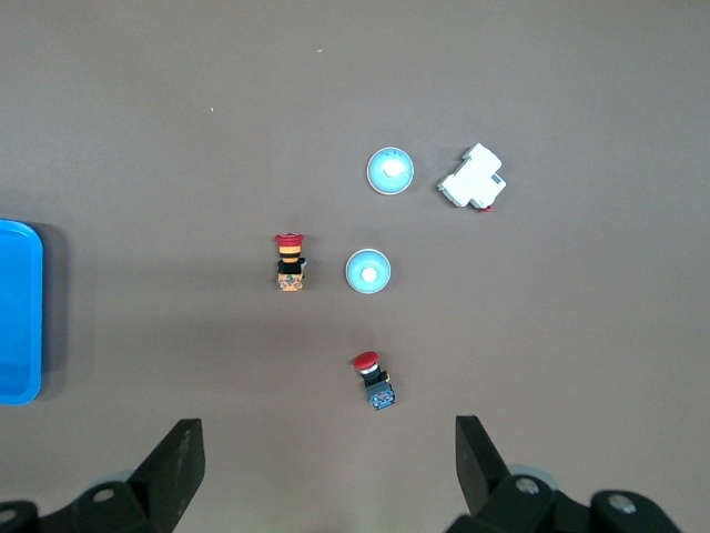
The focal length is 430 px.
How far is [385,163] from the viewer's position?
57.5 cm

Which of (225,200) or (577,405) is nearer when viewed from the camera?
(225,200)

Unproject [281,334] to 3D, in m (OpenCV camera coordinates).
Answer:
(-0.112, 0.098, 0.633)

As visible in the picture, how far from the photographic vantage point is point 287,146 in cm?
59.5

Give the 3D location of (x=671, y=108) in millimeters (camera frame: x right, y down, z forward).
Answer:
(438, -223, 593)

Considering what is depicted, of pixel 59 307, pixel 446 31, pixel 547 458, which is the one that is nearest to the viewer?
pixel 446 31

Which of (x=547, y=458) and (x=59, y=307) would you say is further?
(x=547, y=458)

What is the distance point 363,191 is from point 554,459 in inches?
20.05

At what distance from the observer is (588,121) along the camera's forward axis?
595mm

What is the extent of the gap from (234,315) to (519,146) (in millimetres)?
474

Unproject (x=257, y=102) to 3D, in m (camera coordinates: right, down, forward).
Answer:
(-0.137, -0.227, 0.586)

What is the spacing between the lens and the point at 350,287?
624 millimetres

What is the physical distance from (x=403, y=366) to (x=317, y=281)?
181 mm

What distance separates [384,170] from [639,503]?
0.518m

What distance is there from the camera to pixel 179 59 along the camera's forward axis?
57.6cm

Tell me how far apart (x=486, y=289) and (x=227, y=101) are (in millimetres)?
450

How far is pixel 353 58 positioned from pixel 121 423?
634 mm

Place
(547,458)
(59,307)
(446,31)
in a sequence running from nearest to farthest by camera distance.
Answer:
(446,31) < (59,307) < (547,458)

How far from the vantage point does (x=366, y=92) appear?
0.587m

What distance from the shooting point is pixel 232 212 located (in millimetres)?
606

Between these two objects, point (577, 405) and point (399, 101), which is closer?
point (399, 101)

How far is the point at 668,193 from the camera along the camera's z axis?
61.0 cm

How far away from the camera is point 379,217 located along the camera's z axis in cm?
61.2
